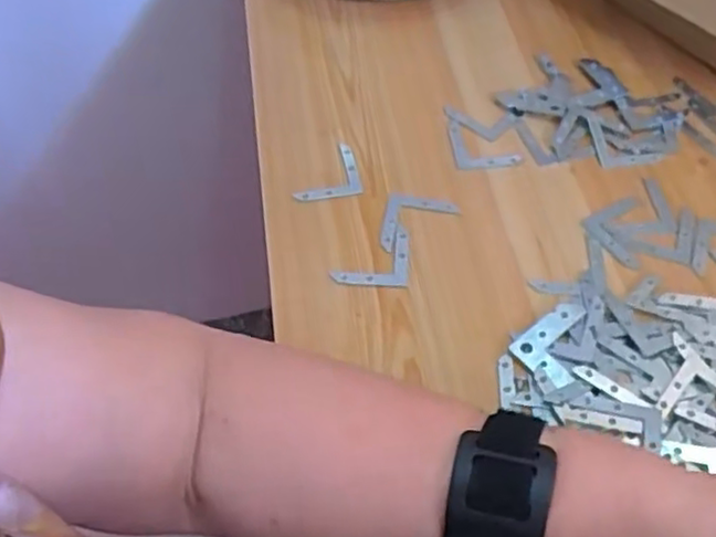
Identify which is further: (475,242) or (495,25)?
(495,25)

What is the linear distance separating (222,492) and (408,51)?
1.174ft

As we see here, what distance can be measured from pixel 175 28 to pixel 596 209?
0.900ft

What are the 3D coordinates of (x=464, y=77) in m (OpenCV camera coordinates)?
(0.076, -0.136, 0.528)

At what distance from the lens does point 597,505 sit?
0.837ft

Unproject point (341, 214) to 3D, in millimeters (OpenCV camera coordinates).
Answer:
(-10, -32, 451)

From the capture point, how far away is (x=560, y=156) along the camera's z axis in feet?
1.56

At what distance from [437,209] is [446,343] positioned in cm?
8.7

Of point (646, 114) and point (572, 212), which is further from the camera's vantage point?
point (646, 114)

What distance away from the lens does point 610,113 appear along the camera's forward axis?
0.50 meters

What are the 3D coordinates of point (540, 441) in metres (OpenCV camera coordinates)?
(0.068, 0.064, 0.275)

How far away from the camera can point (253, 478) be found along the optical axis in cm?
29.7

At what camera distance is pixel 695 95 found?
0.51 meters

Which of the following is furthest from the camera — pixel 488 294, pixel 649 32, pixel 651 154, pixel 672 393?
pixel 649 32

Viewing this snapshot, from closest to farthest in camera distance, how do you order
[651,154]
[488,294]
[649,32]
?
[488,294] < [651,154] < [649,32]

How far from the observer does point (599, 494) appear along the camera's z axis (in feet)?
0.84

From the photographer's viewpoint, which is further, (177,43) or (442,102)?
(442,102)

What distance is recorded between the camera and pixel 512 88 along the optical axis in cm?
52.0

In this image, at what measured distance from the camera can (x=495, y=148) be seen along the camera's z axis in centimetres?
48.4

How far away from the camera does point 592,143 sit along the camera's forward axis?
485 mm

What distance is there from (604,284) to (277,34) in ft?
0.94

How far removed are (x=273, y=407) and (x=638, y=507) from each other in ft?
0.45

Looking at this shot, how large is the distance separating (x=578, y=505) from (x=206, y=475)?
0.15 metres
